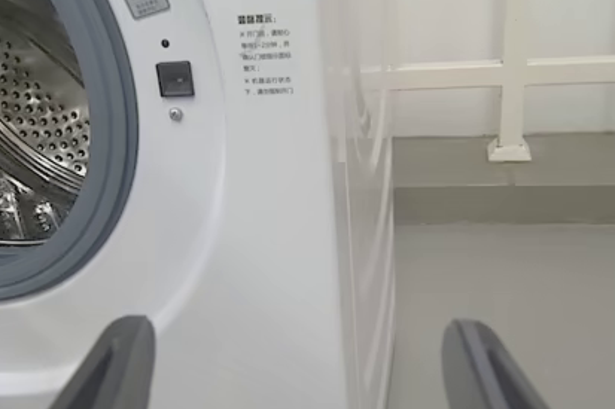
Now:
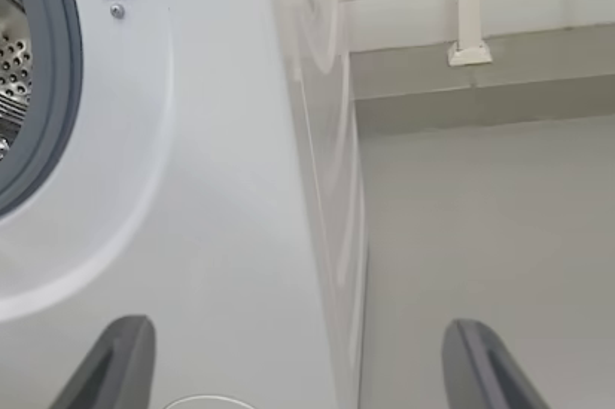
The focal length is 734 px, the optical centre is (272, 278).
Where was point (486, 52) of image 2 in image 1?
[525, 151]
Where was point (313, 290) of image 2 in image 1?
[340, 397]
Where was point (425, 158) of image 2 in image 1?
[458, 250]
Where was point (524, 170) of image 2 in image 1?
[557, 273]
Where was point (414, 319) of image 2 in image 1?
out of view
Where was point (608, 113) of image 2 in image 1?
out of view
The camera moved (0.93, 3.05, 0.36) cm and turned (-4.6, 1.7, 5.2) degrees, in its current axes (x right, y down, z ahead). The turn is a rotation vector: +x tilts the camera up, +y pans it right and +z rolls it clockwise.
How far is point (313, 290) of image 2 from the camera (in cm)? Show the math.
In image 1: (340, 397)
Lens distortion: small
With the camera's turn undone = (340, 397) rotated by (4.6, -1.7, -5.2) degrees = (325, 331)
Shift in y = 331 - 290 = 41 px
Pixels from centre = 331 - 278 = 53 px
Depth = (focal length × move down - pixels from centre × move ahead) / shift = (734 × 3.05 - 53 × 0.36) / 41 = (2238.7 - 19.08) / 41 = 2219.62 / 41 = 54.1 cm
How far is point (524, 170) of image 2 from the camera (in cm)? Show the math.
In image 1: (557, 273)
Lens distortion: small
With the camera's turn undone = (557, 273) rotated by (4.6, -1.7, -5.2) degrees = (529, 190)
Shift in y = 190 - 170 = 20 px
Pixels from centre = 190 - 278 = -88 px
Depth = (focal length × move down - pixels from centre × move ahead) / shift = (734 × 3.05 - (-88) × 0.36) / 20 = (2238.7 - (-31.68)) / 20 = 2270.38 / 20 = 113.5 cm
